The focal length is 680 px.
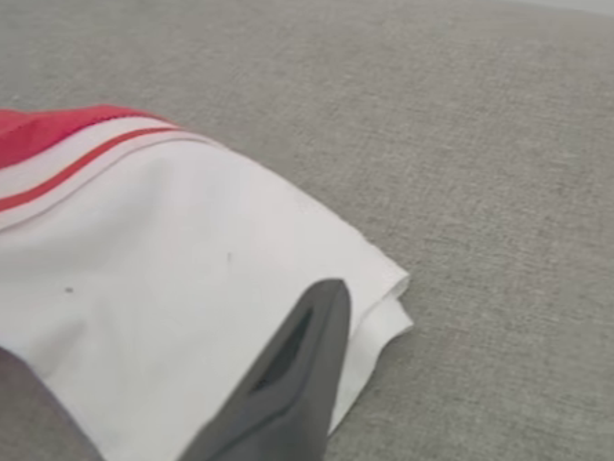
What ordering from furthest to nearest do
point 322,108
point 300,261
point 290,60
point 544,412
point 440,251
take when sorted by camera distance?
point 290,60, point 322,108, point 440,251, point 300,261, point 544,412

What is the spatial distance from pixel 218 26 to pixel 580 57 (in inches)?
7.13

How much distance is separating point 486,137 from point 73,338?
160mm

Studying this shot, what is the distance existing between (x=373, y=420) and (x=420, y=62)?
0.185 metres

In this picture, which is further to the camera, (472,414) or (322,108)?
(322,108)

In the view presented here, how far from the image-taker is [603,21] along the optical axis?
13.43 inches

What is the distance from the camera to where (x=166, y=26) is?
1.201 ft

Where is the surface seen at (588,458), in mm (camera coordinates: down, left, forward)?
(60, -73, 167)

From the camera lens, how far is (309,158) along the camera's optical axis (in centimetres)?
26.8

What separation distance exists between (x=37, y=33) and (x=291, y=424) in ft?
1.113

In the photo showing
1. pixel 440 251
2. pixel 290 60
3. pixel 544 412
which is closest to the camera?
pixel 544 412

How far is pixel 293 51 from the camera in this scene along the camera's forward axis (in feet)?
1.090

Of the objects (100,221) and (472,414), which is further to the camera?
(100,221)

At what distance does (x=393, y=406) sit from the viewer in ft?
0.621

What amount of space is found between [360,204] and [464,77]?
0.096m

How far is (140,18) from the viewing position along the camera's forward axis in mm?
377

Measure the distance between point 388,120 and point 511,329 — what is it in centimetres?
11.4

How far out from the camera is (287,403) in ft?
0.271

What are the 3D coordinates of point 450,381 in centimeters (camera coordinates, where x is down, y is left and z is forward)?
(4.3, -4.0, 19.0)

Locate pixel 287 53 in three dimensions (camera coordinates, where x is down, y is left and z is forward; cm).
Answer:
(-8.4, 0.8, 33.3)

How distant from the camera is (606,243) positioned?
21.4cm

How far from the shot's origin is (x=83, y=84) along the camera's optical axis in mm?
328

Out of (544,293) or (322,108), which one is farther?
(322,108)
